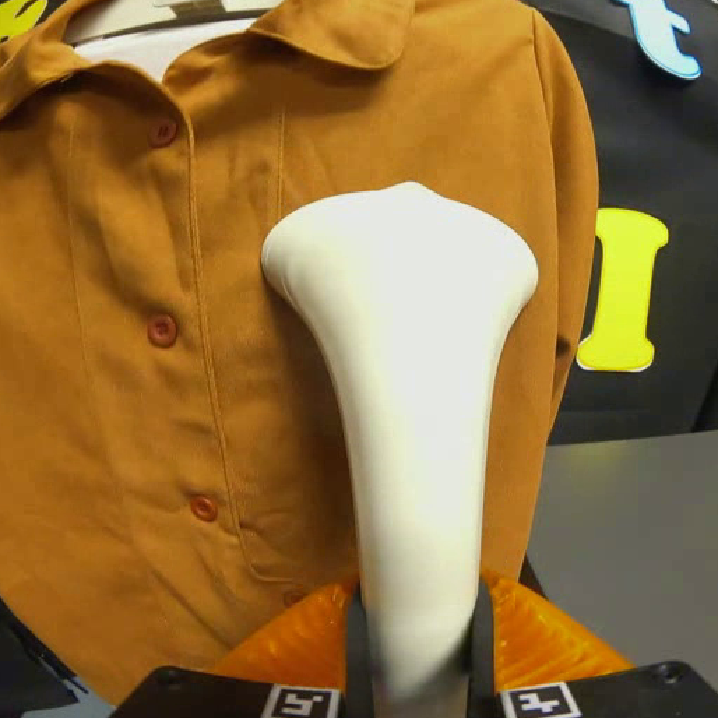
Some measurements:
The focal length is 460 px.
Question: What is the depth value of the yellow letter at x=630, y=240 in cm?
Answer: Roughly 68.5 cm.

